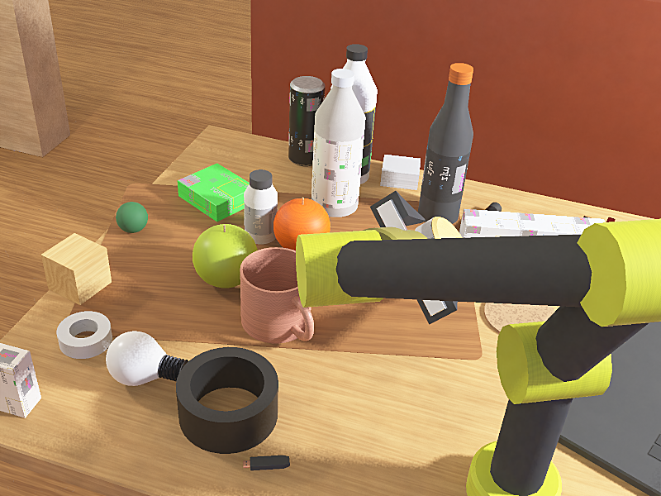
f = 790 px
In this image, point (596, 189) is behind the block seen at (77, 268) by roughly forty-nine centimetres.
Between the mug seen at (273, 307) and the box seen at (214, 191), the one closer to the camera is the mug.
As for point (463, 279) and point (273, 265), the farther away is point (273, 265).
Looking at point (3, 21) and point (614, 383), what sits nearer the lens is point (614, 383).
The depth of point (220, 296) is ninety-nine centimetres.
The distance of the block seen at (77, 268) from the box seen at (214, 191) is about twenty-six centimetres.
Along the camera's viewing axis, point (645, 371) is ninety-one centimetres out.
